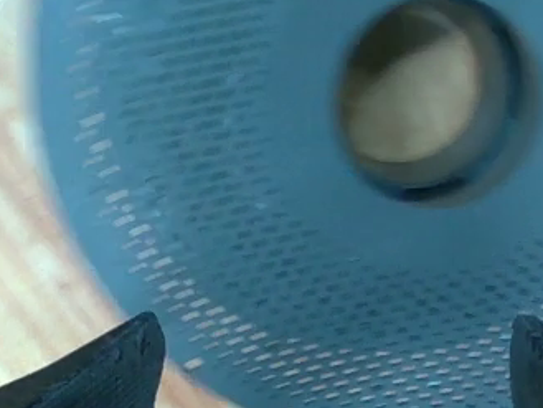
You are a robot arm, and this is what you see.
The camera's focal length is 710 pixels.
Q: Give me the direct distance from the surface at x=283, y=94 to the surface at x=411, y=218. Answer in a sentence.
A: Measured in 3D, the distance from the surface at x=283, y=94 to the surface at x=411, y=218 is 4.7 centimeters.
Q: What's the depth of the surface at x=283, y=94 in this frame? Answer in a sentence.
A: The surface at x=283, y=94 is at a depth of 17.8 centimeters.
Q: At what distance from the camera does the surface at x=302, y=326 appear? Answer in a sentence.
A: The camera's distance to the surface at x=302, y=326 comes out to 19.4 centimeters.
